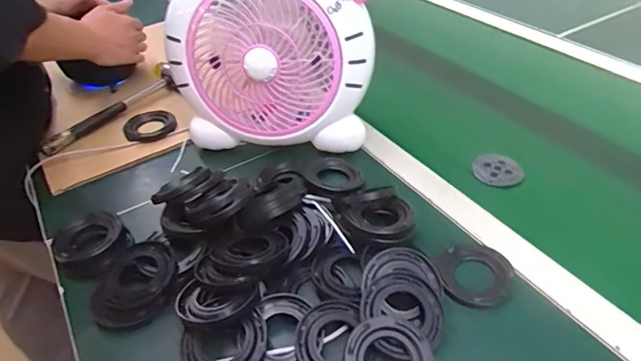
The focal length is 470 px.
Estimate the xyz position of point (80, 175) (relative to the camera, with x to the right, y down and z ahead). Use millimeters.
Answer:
(-318, -7, 627)

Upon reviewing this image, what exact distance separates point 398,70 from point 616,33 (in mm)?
630

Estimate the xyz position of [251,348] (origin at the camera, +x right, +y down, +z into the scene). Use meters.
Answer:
(-0.060, 0.145, 0.409)

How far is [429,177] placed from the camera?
23.18 inches

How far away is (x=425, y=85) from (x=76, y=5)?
568 millimetres

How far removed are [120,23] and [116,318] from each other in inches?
19.42

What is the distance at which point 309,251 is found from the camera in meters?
0.48

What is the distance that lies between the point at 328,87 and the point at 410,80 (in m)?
0.26

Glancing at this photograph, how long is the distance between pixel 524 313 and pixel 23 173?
0.64 meters

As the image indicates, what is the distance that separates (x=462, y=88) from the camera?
2.451 feet

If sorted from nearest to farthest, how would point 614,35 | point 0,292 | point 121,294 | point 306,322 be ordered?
point 306,322
point 121,294
point 0,292
point 614,35

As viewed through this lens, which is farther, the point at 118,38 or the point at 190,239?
the point at 118,38

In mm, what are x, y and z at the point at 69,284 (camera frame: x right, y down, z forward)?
(-261, 108, 491)

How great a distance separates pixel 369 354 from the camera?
1.347 ft

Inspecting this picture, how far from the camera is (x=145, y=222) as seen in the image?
0.58m

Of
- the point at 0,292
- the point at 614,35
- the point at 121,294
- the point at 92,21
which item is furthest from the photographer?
the point at 614,35

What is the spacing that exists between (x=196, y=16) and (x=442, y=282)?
16.03 inches

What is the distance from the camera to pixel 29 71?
0.72m

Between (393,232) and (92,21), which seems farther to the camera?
(92,21)

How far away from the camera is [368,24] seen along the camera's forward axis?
0.55 metres

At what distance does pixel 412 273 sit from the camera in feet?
1.46

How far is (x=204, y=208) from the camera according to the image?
49.1cm

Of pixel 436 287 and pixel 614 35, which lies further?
pixel 614 35
